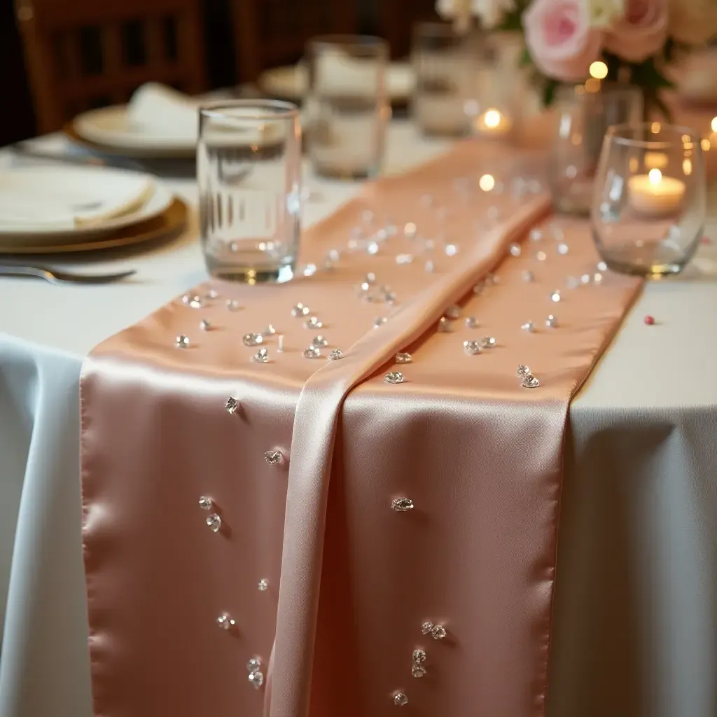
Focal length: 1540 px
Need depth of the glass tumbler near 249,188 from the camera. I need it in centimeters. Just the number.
124.4
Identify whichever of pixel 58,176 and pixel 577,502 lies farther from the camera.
pixel 58,176
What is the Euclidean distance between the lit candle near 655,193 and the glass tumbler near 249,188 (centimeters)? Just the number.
32.9
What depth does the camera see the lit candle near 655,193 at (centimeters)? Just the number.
125.0
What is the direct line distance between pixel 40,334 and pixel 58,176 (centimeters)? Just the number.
33.5
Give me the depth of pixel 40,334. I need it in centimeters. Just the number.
112.3
